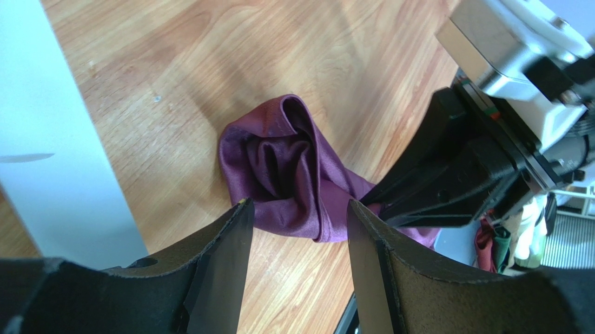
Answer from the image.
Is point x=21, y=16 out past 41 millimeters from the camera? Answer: yep
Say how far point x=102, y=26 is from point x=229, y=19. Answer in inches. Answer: Straight line: 2.5 inches.
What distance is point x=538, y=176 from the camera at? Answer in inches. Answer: The depth is 5.9 inches.
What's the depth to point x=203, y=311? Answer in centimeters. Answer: Depth: 7.4 centimeters.
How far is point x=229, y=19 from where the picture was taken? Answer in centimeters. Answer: Maybe 16.2 centimeters.
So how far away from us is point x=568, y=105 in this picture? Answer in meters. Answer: The depth is 0.120 meters.
